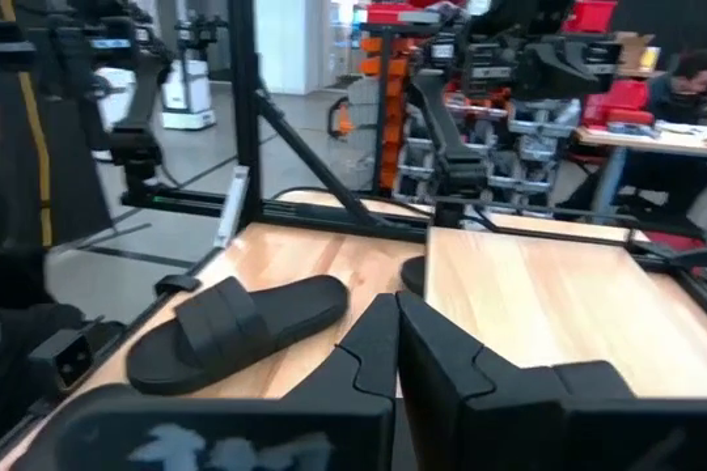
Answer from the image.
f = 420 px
The protruding slide near (236, 325) measures 4 in across.
Measured from the camera, the protruding slide near (236, 325) is 17 in away.
The real-world length of the protruding slide near (236, 325) comes to approximately 10 in.
